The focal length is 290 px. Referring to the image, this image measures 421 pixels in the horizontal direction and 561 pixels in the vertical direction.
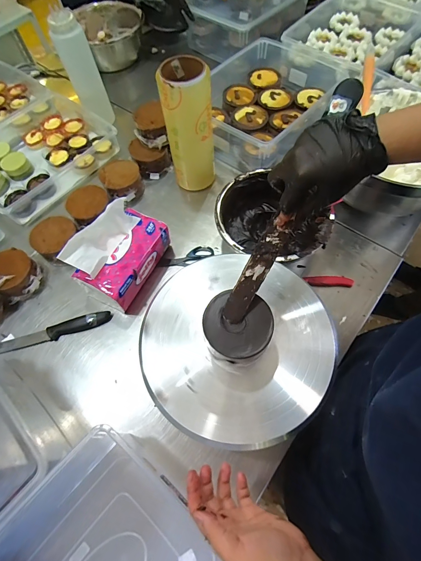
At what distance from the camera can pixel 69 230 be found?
634 millimetres

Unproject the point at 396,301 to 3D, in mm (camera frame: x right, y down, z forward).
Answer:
(767, 87, 1216)

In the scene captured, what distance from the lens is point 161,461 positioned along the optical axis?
0.496 meters

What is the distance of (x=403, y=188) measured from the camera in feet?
1.721

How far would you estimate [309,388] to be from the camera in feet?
1.351

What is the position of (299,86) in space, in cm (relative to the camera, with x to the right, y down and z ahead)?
(25.2, -55.2, 83.7)

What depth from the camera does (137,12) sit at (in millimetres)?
942

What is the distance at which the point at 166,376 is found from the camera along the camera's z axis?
43.2 centimetres

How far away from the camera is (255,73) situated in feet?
2.704

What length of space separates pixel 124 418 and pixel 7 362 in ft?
0.848

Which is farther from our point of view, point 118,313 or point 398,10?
point 398,10

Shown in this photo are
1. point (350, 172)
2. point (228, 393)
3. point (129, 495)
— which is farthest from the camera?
point (129, 495)

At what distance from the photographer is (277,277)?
0.494m

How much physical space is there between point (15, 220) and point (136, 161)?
0.324 metres

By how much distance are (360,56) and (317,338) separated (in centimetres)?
83.9

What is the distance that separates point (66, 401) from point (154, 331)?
0.807 ft

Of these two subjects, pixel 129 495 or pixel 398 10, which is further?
pixel 398 10

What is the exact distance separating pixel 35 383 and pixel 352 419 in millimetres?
544

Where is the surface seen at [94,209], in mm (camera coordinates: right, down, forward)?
(-258, -158, 654)

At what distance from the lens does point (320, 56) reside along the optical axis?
0.785 metres

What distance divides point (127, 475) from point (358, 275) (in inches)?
22.84

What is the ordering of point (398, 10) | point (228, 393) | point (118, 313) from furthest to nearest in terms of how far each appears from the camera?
point (398, 10)
point (118, 313)
point (228, 393)

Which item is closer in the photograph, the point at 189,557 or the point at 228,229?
the point at 189,557
